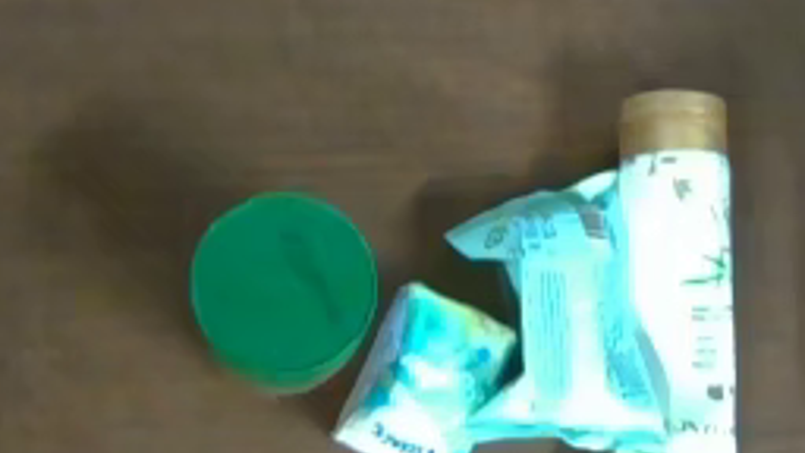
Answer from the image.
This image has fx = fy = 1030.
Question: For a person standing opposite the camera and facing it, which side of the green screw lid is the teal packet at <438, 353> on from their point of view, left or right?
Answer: Left.

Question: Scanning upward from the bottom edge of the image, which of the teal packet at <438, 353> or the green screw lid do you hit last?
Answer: The green screw lid.

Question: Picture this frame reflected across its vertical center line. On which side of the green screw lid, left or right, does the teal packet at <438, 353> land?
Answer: Left.

